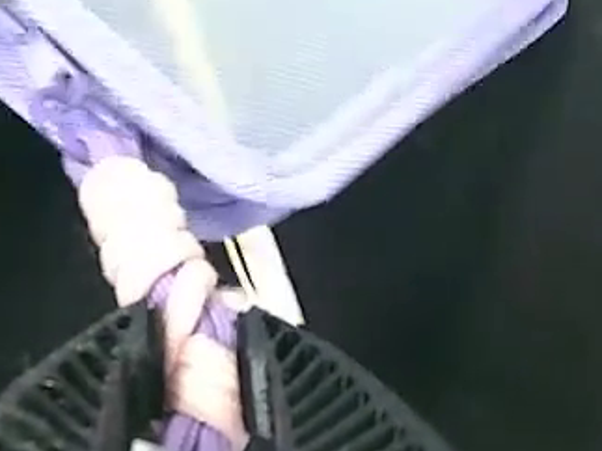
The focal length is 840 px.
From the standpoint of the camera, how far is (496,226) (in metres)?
0.282

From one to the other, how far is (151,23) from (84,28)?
0.118 feet

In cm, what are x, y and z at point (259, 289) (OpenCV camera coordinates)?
(-1.2, 1.9, 24.9)

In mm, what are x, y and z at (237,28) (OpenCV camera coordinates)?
(-16, -51, 218)

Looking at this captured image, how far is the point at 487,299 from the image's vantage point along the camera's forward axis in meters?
0.274

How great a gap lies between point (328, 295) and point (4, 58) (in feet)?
0.395

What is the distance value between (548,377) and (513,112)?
90mm

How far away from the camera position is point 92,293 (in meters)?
0.240

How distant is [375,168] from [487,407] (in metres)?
0.082

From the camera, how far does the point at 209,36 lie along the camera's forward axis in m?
0.212

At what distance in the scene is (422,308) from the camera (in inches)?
10.50

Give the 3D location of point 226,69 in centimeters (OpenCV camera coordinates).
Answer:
(-1.9, -3.9, 20.8)

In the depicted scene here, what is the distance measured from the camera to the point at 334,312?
0.848ft

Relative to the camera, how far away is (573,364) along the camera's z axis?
0.274 metres

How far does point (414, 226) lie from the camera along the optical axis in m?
0.274

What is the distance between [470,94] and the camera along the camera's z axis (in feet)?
0.961

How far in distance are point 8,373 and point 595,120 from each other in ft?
0.696

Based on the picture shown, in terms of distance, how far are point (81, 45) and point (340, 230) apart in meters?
0.118
